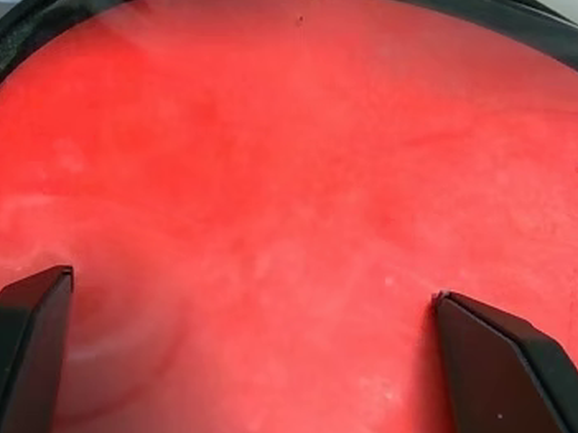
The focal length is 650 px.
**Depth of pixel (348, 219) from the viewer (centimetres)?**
about 15.4 centimetres

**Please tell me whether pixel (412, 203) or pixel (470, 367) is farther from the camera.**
pixel (412, 203)

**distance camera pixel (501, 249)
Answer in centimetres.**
about 16.1 centimetres

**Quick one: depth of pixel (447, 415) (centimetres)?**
about 13.3 centimetres

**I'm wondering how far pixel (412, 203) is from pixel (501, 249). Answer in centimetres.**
about 2.3 centimetres

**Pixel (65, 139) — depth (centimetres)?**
about 14.8 centimetres

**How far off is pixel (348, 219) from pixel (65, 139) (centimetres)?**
about 6.8 centimetres

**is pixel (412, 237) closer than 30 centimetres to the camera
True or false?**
true

